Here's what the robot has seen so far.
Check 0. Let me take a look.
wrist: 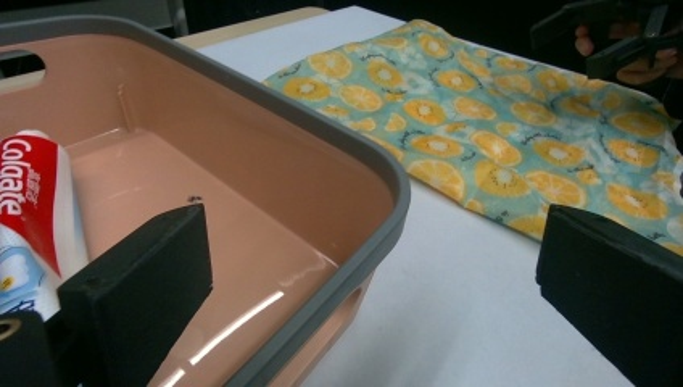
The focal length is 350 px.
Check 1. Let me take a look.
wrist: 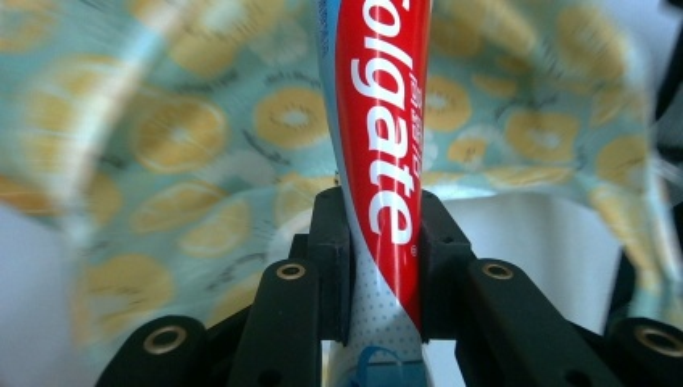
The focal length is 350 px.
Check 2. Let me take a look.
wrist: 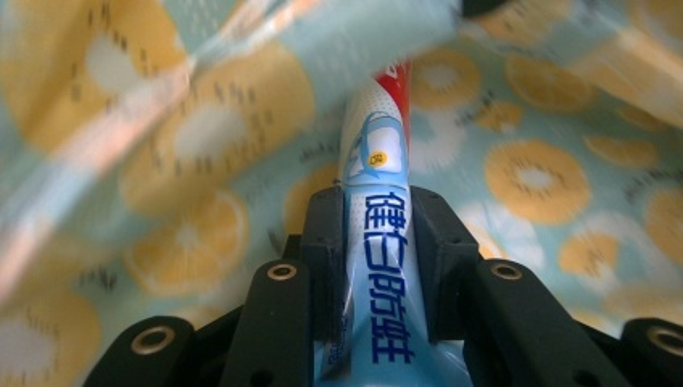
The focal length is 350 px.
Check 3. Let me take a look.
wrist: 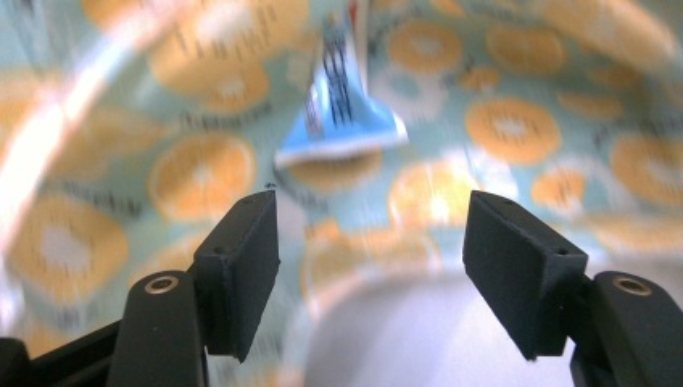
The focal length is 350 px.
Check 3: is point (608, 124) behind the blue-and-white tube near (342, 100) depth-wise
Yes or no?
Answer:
Yes.
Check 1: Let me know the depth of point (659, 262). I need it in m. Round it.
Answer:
0.21 metres.
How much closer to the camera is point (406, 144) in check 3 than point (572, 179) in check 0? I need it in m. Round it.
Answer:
0.13 metres.
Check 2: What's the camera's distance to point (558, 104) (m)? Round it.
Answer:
0.18 metres.
